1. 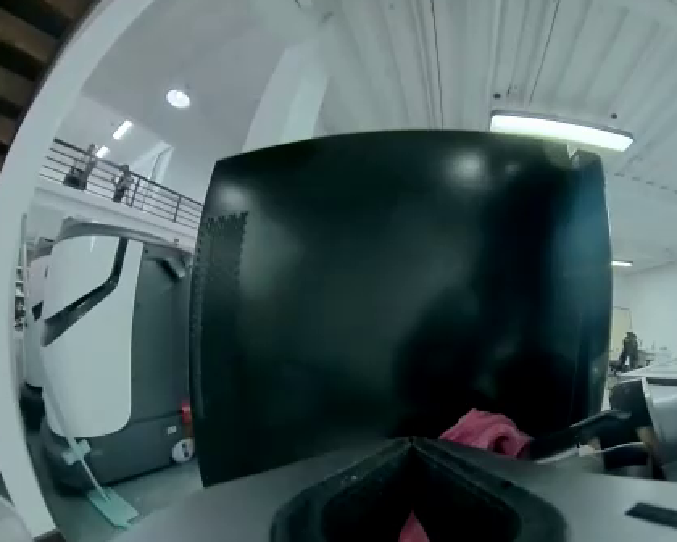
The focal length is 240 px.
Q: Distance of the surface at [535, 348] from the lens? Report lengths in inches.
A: 5.2
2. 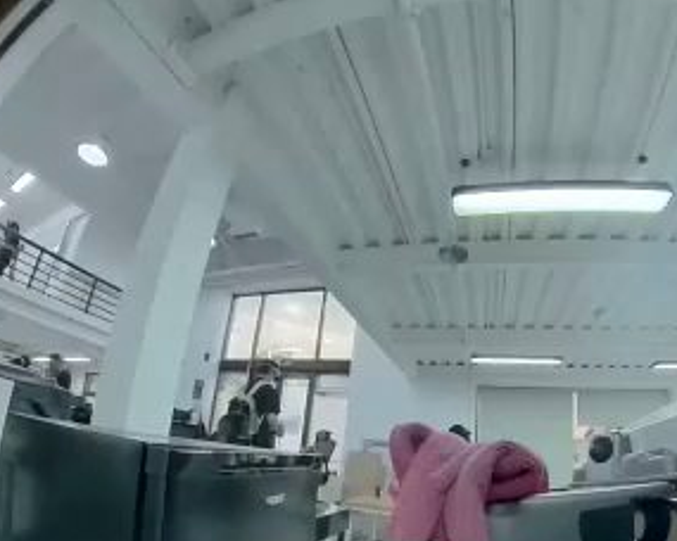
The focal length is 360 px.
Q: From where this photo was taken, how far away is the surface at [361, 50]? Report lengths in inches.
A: 64.1
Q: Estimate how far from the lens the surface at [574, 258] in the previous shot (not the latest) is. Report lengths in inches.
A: 5.2
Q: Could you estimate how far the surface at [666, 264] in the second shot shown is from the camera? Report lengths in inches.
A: 83.9
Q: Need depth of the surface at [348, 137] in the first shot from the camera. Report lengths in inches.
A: 8.5
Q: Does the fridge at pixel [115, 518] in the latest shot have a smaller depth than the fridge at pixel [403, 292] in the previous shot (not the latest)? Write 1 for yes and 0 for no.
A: 0
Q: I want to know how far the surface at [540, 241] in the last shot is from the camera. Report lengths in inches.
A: 100.2
